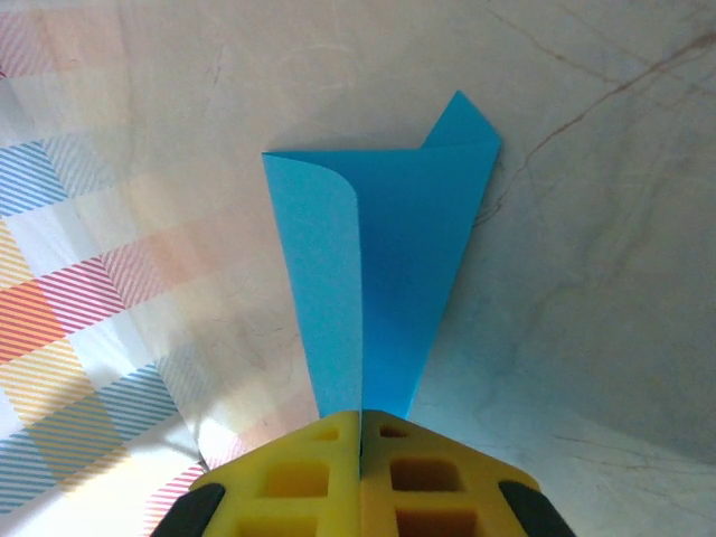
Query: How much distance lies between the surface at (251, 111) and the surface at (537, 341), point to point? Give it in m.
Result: Around 0.102 m.
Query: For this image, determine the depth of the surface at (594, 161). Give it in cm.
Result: Approximately 6.5 cm.
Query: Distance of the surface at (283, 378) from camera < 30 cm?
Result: yep
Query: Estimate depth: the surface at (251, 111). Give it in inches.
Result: It's about 5.2 in away.
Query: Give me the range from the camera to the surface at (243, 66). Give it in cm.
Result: 12.5 cm or so.
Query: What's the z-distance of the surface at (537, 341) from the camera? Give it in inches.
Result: Its depth is about 3.4 in.
